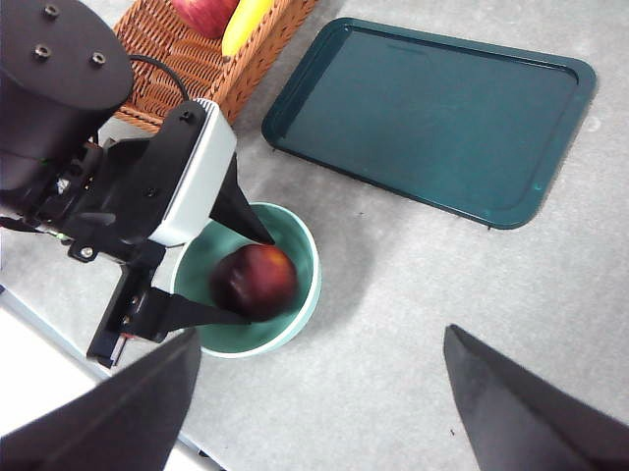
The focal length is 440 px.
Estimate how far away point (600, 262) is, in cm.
31.0
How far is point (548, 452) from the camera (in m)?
0.075
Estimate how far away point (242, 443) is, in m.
0.336
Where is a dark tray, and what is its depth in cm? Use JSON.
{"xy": [457, 125], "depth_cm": 38.3}
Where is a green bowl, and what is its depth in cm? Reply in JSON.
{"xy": [217, 240], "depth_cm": 35.9}
